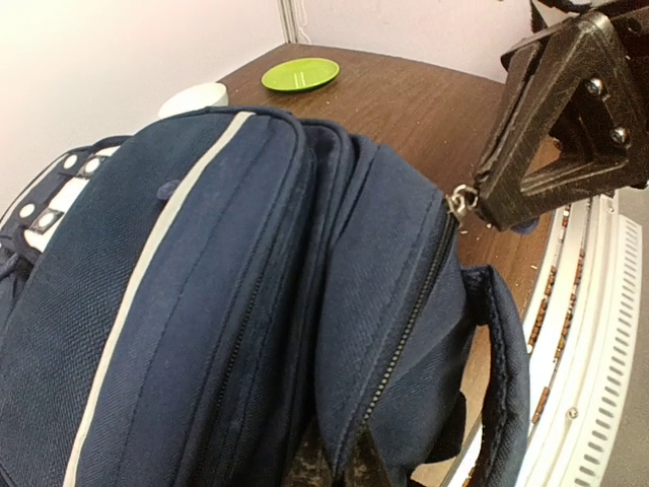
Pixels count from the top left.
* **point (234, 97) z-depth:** 60.6 centimetres
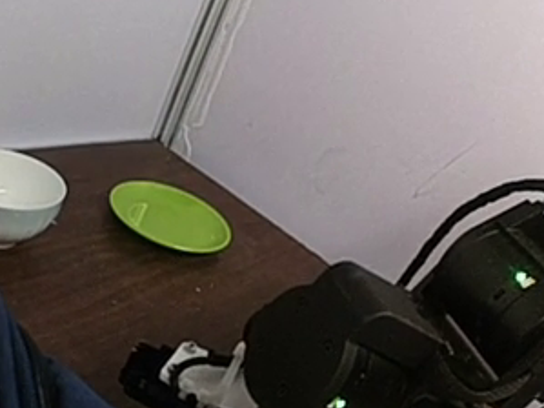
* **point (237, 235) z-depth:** 78.7 centimetres
